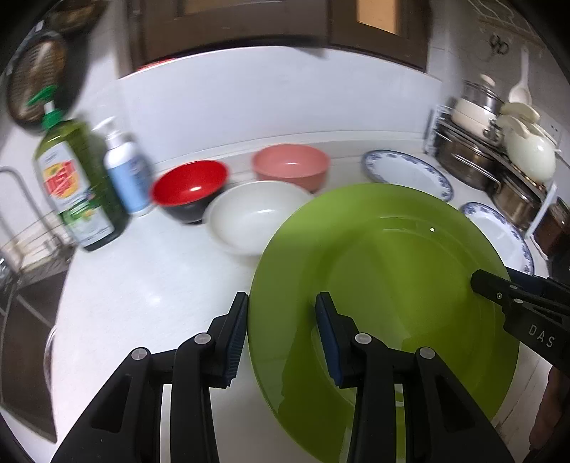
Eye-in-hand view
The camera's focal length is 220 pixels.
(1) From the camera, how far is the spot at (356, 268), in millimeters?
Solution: 147mm
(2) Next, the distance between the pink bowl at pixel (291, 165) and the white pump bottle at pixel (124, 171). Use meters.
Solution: 0.289m
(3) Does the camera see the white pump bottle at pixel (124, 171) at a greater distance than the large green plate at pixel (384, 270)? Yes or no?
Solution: yes
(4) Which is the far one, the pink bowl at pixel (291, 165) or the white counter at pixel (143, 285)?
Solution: the pink bowl
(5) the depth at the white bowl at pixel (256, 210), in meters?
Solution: 0.292m
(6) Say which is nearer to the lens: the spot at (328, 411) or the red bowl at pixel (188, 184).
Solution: the spot at (328, 411)
